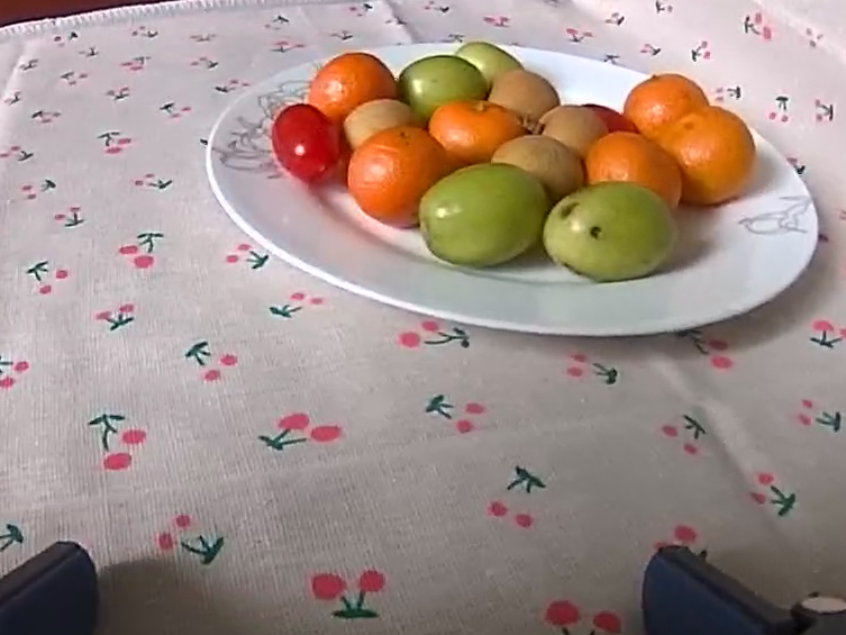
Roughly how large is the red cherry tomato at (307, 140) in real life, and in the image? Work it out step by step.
True size ≈ 2.1 cm
Opposite edges: (281, 167), (329, 119)
Apparent size = √((329 − 281)² + (167 − 119)²) = 68 px
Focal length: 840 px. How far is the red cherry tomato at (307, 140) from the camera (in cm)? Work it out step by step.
Depth = focal length × true size ÷ apparent size = 840 × 2.1 ÷ 68 = 25.9 cm
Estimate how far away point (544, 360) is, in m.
0.206
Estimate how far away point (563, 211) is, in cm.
21.6
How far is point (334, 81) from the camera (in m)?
0.269
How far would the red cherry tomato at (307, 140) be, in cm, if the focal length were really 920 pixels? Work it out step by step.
Depth = focal length × true size ÷ apparent size = 920 × 2.1 ÷ 68 = 28.4 cm
